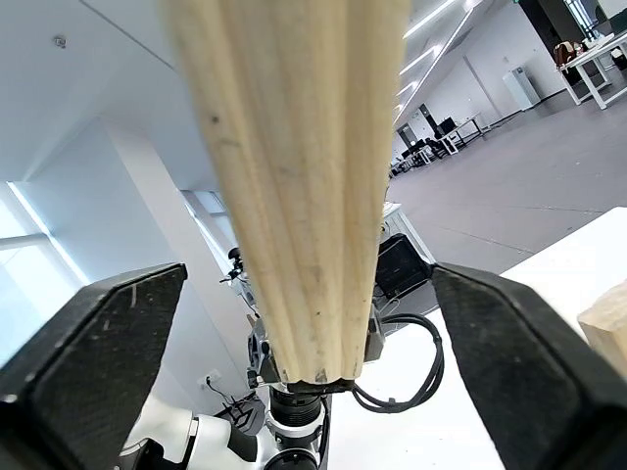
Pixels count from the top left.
How far is pixel (360, 343) away from pixel (624, 266), in centimeters? A rough figure will do. approx. 56 centimeters
How far is pixel (486, 311) from me, looking through this camera, in centimeters? A rough figure will do. approx. 7 centimeters
Judging from the image, how far is pixel (95, 301) from pixel (353, 284), in centimeters? A rough figure will do. approx. 7 centimeters
How much farther into the scene does pixel (624, 266) lie than pixel (95, 301), in centimeters? A rough figure will do. approx. 39 centimeters
